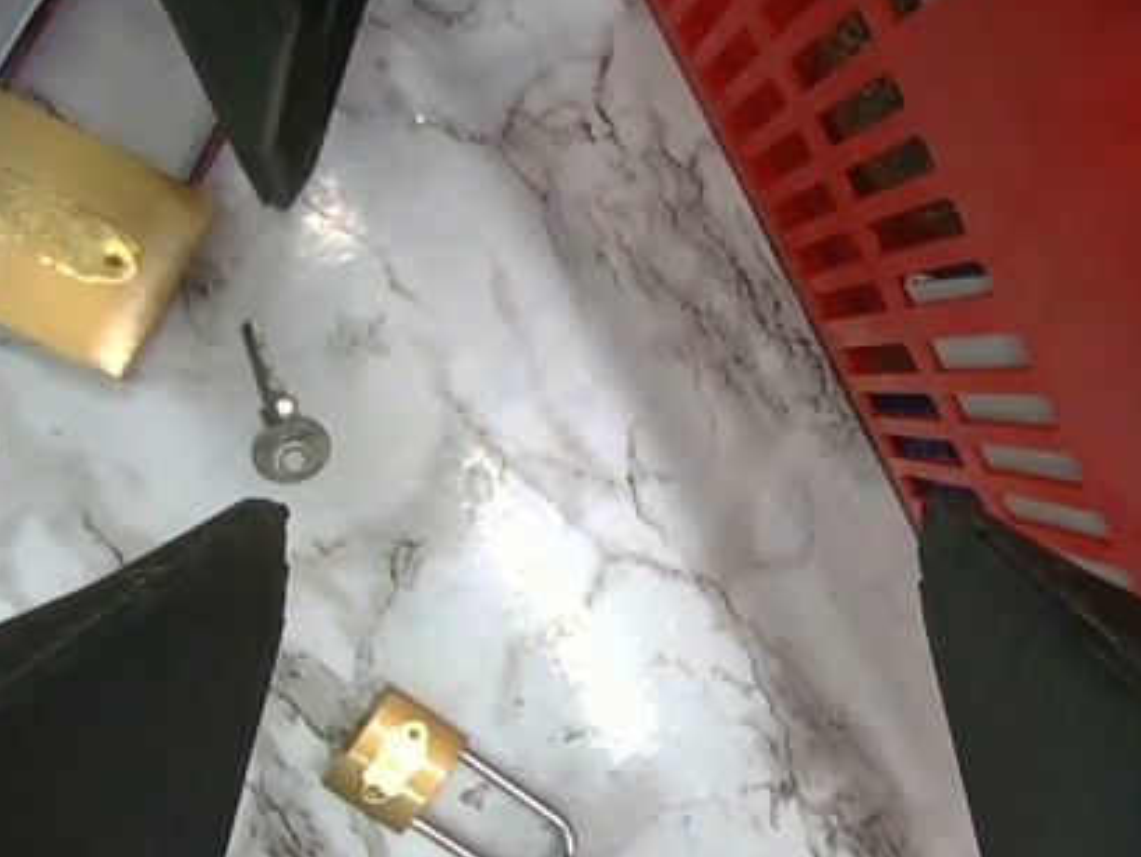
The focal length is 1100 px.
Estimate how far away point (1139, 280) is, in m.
0.189
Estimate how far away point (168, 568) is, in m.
0.116
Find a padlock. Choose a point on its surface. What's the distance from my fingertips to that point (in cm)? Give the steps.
Where the fingertips would meet: at (598, 519), depth ≈ 14.9 cm
Padlock: at (403, 752), depth ≈ 28.6 cm
Ahead = object depth − fingertip depth = 28.6 − 14.9 = 13.7 cm
Right of the fingertips ≈ -5.7 cm
Down from the fingertips ≈ 7.9 cm
Straight-line distance = √(ahead² + right² + down²) = √(13.7² + (-5.7)² + 7.9²) = 16.8 cm
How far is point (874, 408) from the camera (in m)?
0.325
